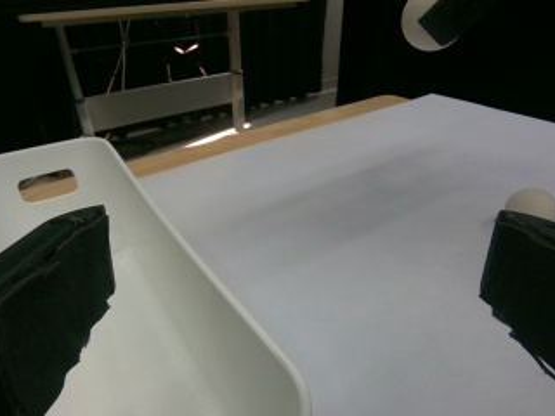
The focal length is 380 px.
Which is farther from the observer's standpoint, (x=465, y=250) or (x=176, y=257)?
(x=465, y=250)

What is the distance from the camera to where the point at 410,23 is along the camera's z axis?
9.57 inches

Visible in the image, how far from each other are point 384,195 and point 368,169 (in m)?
0.061

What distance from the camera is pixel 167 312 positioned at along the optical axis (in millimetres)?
250

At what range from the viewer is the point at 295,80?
2.762m

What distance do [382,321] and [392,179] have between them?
217mm

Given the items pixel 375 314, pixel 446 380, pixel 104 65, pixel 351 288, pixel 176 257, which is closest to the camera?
pixel 176 257

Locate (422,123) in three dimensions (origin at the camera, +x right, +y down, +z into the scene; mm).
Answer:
(223, -130, 590)

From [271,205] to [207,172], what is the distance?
11.0cm

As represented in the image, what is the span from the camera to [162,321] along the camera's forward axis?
25.4 centimetres

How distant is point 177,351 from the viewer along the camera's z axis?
23.5 centimetres

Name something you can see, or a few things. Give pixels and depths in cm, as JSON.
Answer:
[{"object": "loose ball", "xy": [533, 203], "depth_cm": 32.6}, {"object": "bin", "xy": [181, 260], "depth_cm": 18.2}]

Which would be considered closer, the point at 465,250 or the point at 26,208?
the point at 26,208

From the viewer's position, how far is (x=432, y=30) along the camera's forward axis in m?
0.229

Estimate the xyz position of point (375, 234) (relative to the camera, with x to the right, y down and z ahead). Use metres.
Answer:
(0.088, 0.024, 0.344)

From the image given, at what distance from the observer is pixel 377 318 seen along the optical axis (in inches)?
10.32

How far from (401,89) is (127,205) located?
119.8 centimetres

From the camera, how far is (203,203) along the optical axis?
39.0 centimetres
